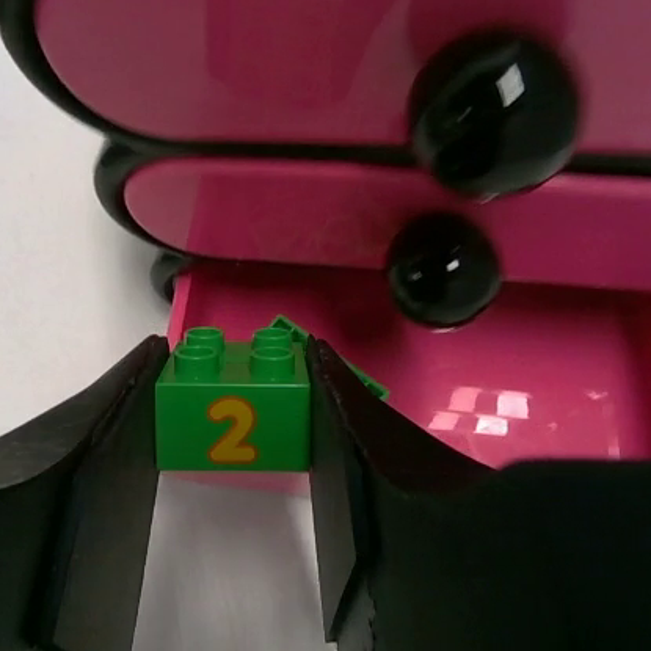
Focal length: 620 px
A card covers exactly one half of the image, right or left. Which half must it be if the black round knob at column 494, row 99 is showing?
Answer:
Left
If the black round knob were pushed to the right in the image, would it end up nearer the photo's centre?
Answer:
No
